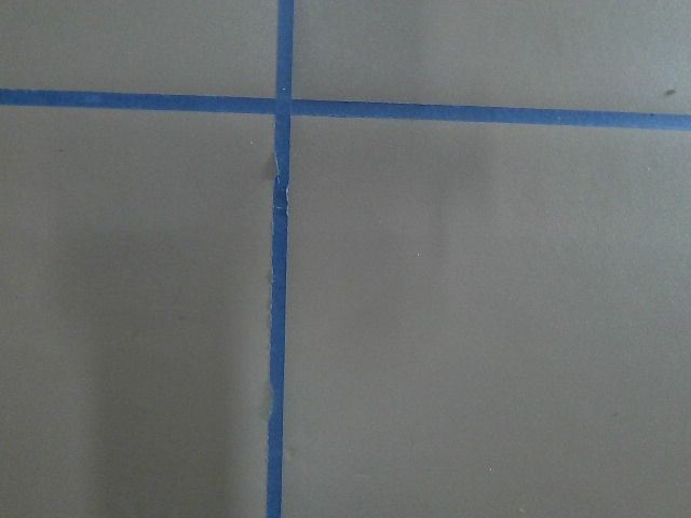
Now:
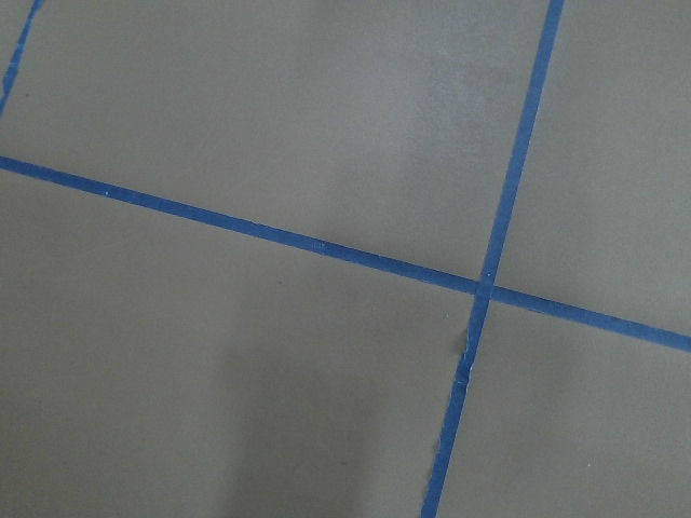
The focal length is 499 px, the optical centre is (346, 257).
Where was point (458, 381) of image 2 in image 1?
[277, 207]
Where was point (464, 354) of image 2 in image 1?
[277, 178]
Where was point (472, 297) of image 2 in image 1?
[272, 117]
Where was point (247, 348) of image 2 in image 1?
[46, 229]
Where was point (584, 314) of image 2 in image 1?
[387, 108]
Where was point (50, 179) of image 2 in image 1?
out of view
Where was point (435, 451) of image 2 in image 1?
[270, 281]
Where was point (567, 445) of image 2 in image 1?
[394, 241]
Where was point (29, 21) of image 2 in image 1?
out of view
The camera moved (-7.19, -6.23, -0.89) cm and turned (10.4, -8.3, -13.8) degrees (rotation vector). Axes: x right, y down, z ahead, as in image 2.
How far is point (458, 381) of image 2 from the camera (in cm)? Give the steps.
In image 1: (277, 207)
Lens distortion: small
With the camera's turn undone = (277, 207) rotated by (-10.4, 8.3, 13.8) degrees = (352, 291)
Disparity in x = 352 − 458 = -106 px
Pixels from centre = 352 − 346 = 6 px
Depth = (focal length × move right − pixels from centre × move ahead) / disparity = (499 × (-7.19) − 6 × (-0.89)) / (-106) = (-3587.81 − (-5.34)) / (-106) = -3582.47 / (-106) = 33.8 cm
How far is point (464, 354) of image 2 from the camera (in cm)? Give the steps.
In image 1: (277, 178)
Lens distortion: small
With the camera's turn undone = (277, 178) rotated by (-10.4, 8.3, 13.8) degrees = (359, 264)
Disparity in x = 359 − 464 = -105 px
Pixels from centre = 359 − 346 = 13 px
Depth = (focal length × move right − pixels from centre × move ahead) / disparity = (499 × (-7.19) − 13 × (-0.89)) / (-105) = (-3587.81 − (-11.57)) / (-105) = -3576.24 / (-105) = 34.1 cm
